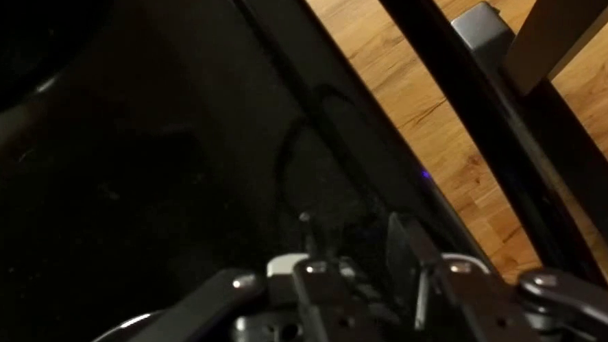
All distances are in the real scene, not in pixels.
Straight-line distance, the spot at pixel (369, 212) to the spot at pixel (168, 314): 132 millimetres.
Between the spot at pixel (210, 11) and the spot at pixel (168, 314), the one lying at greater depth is the spot at pixel (210, 11).
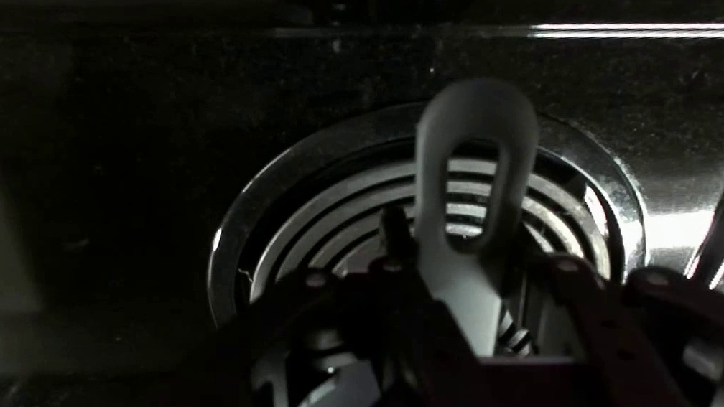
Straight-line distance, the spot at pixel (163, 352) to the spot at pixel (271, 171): 145 millimetres.
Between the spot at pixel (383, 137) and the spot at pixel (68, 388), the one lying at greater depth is the spot at pixel (68, 388).
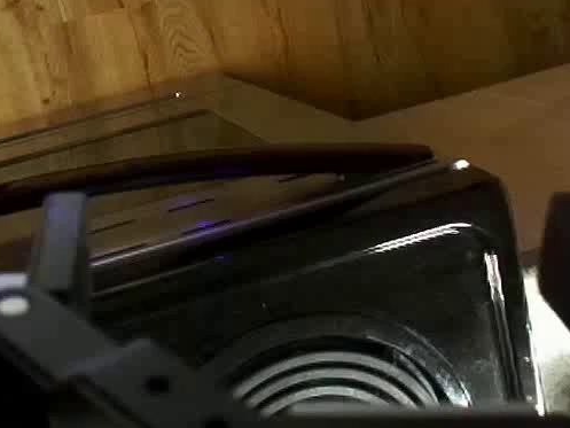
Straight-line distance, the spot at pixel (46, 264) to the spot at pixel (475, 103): 1284 millimetres.
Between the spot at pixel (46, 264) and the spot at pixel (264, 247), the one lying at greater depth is the spot at pixel (264, 247).
